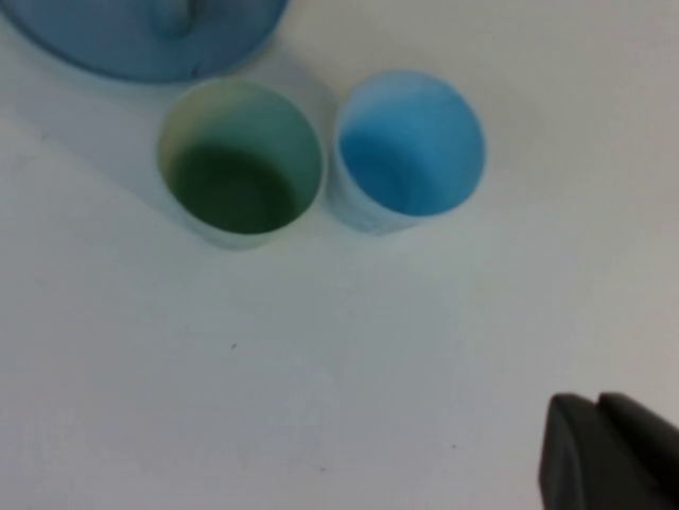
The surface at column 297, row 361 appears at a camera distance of 0.38 m.
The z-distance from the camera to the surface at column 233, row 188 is 0.37 m.
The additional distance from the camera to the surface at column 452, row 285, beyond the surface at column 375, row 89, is 0.08 m.
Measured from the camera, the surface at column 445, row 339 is 0.40 m away.
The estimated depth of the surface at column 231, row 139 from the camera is 0.35 m.
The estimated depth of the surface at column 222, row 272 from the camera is 0.38 m.
